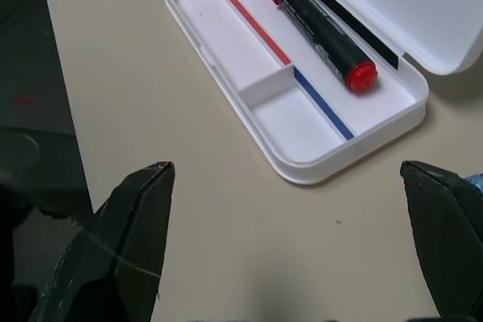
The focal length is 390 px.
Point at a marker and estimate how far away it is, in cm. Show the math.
Location: (342, 55)
Endpoints: (306, 37), (328, 16)
Size in pixels = sqrt((328 - 306)^2 + (37 - 16)^2) = 30 px
True size: about 1.6 cm
Depth = focal length * true size / size in pixels = 390 * 1.6 / 30 = 20.8 cm
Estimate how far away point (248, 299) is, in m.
0.16
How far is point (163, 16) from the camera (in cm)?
27.4
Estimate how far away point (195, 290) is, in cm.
16.6
